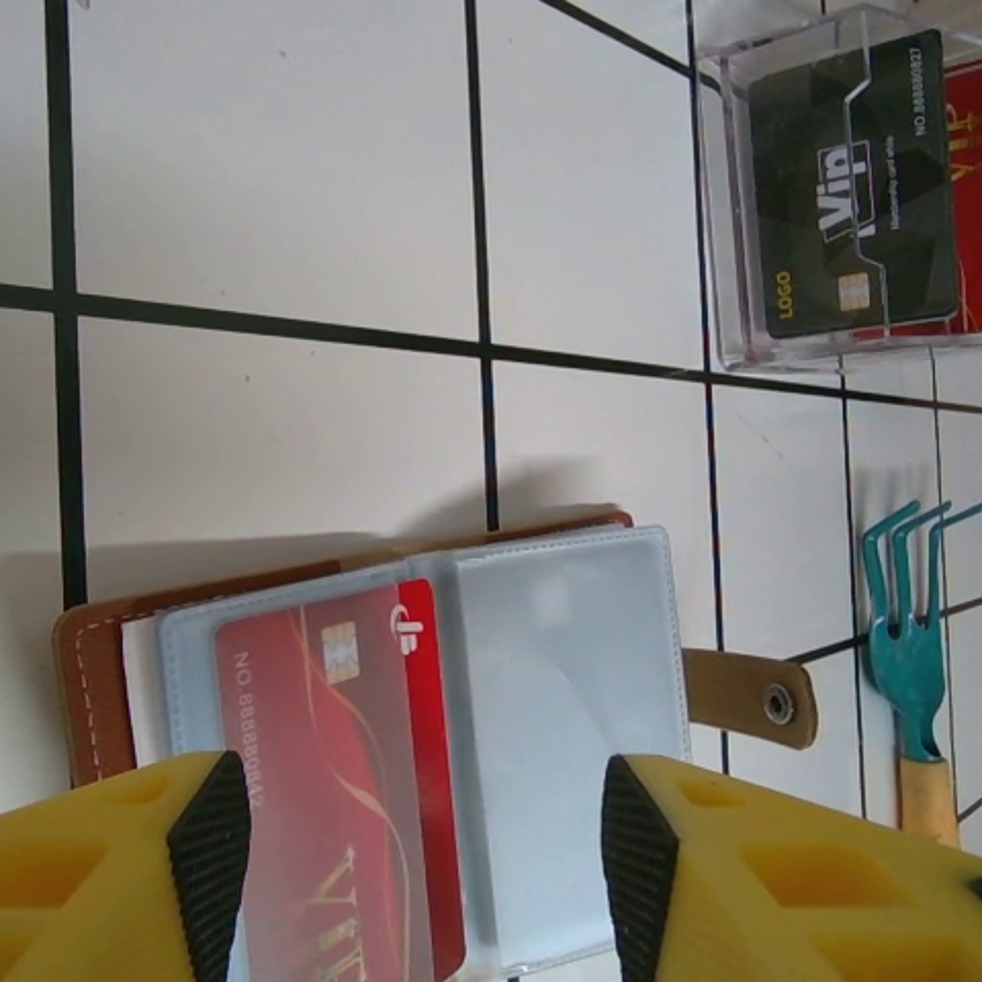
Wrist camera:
left or right for the brown card holder @ 729,686
Answer: right
Along the direction of approach, how far does the red VIP card @ 328,686 lie ahead of the tips? Report lengths in mm. Leave out the unit.
Answer: 51
How far is the brown card holder @ 729,686 in front of your fingers, counting only the gripper's forward direction? Report lengths in mm. Leave out the unit.
Answer: 102
what's the in-plane offset to the black credit card @ 856,203 from the tool tip's line
Report lengths in mm.
Answer: 131 to the right and 44 up
Along the gripper's forward direction, how far do the fingertips have left to the black credit card @ 856,203? Report lengths in mm. Leave out the unit.
Answer: 187
